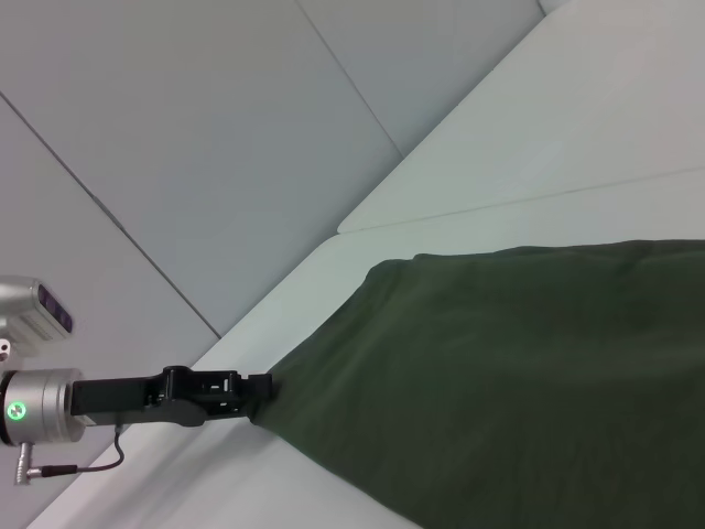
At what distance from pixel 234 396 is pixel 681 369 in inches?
13.81

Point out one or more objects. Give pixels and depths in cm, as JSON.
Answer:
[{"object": "grey panelled wall", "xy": [198, 132], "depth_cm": 84.8}, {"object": "shirt", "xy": [519, 374], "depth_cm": 40.5}]

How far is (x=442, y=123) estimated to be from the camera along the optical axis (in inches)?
41.11

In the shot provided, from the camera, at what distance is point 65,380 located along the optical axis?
52.1 centimetres

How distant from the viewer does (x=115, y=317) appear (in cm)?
79.1

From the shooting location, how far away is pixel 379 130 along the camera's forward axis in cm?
100.4

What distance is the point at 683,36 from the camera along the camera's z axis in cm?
69.7

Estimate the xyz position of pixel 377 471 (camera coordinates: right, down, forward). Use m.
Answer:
(0.011, 0.125, 0.408)

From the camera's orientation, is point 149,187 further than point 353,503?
Yes

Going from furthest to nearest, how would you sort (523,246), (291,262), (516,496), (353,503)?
(291,262) → (523,246) → (353,503) → (516,496)

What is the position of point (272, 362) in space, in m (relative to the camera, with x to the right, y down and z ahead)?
(-0.088, 0.098, 0.682)

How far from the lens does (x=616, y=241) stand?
46.2 cm

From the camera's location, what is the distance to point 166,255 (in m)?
0.824

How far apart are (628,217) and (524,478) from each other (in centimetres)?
22.9

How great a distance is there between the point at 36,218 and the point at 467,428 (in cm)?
57.0

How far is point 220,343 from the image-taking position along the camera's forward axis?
0.845 metres

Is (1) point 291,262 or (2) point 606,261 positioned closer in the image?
(2) point 606,261

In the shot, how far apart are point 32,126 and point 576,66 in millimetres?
650
